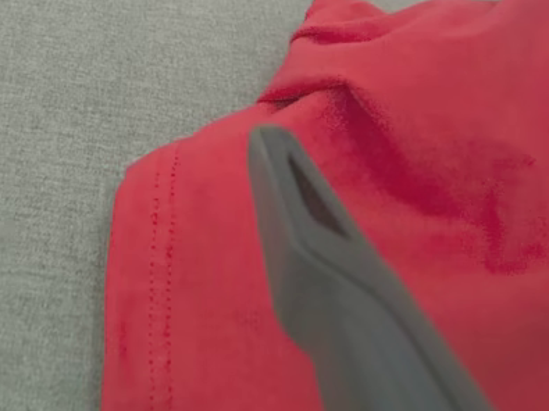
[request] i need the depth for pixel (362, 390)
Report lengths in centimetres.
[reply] 7.7
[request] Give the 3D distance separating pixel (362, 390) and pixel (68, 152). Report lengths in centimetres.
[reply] 17.3
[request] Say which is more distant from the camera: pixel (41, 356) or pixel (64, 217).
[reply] pixel (64, 217)
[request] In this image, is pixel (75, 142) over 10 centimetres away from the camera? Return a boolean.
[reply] true
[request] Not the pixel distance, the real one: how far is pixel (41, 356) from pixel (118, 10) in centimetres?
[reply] 17.5
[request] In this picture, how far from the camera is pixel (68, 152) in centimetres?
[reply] 22.6
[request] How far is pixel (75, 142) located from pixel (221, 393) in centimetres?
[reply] 10.2
